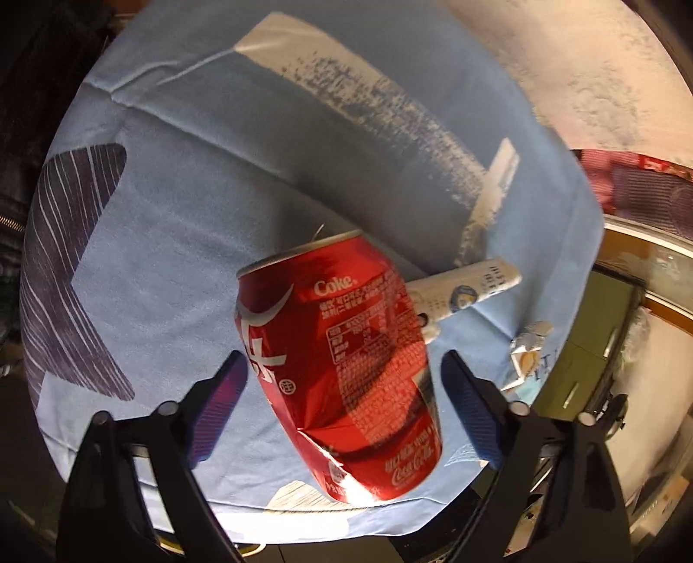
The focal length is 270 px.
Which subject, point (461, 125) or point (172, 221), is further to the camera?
point (461, 125)

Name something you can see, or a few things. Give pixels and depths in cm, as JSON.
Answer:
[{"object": "dented red Coke can", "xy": [341, 368], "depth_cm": 8.2}]

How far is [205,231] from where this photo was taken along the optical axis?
0.11 meters

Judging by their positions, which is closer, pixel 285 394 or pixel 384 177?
pixel 285 394

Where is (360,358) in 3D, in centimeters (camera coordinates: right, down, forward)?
(0.5, 2.5, 8.5)

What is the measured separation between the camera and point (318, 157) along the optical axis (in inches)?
4.75

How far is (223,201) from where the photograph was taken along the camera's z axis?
11.0 centimetres

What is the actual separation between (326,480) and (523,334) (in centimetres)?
22.4

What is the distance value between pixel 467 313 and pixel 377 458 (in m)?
0.14

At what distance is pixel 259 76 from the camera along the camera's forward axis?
3.78 inches

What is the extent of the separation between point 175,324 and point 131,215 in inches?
2.35

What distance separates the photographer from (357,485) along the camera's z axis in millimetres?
81

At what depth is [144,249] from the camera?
101mm

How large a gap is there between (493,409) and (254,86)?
16.6 cm

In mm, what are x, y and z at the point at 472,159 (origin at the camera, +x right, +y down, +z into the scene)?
(89, -86, 154)

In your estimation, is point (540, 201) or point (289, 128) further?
point (540, 201)

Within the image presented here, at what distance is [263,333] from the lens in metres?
0.08

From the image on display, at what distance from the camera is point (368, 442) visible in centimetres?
8.3
